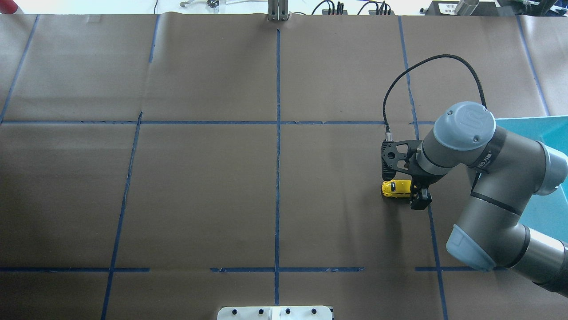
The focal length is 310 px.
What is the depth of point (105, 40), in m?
0.993
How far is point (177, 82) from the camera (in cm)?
94.0
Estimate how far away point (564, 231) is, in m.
0.793
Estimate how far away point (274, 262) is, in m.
0.762
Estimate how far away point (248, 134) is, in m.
0.887
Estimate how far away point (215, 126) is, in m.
0.893
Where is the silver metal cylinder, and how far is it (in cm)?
(463, 7), 107.6 cm
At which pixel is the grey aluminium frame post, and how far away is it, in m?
(278, 10), 0.991 m
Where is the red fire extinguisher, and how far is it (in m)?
(6, 6), 1.142 m
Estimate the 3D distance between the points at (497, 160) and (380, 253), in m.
0.385
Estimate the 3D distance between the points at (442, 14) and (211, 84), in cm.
80.9
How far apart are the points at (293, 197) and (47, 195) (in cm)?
64.7
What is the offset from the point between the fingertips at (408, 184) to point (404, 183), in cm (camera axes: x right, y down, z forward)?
-0.8, 0.0, 1.1
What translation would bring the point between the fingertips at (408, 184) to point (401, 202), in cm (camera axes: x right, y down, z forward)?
0.2, 5.3, 5.1
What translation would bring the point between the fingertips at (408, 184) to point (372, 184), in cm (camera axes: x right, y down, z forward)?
-7.2, 0.5, 6.6
